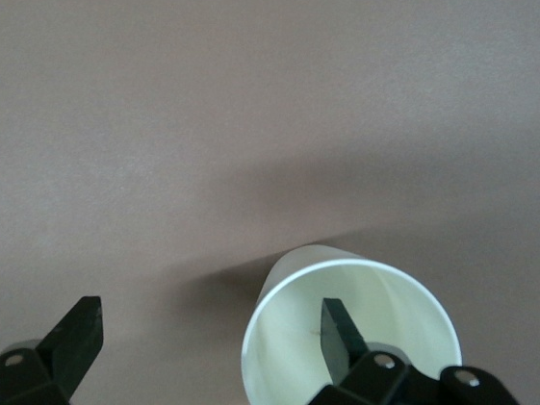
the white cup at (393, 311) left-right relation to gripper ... right
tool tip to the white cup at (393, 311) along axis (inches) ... 0.9
